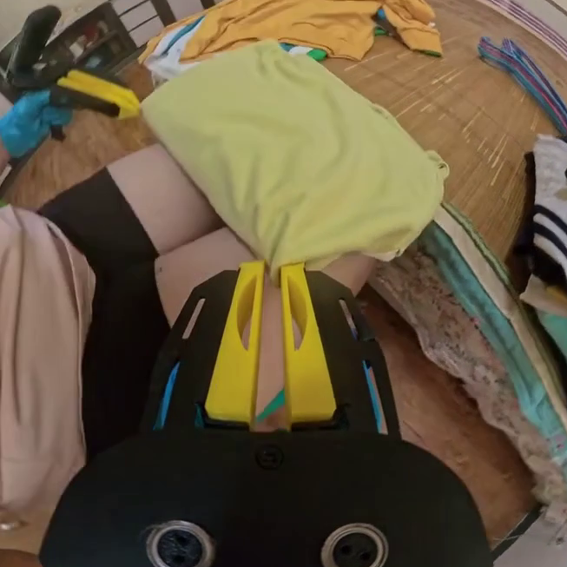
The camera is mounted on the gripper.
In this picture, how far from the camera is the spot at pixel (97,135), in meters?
about 1.248 m

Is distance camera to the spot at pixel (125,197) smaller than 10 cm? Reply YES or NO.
NO

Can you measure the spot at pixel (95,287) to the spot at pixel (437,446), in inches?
about 39.1 in

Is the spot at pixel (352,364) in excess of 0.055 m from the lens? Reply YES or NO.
YES

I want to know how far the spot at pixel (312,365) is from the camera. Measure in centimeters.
about 7.3 cm

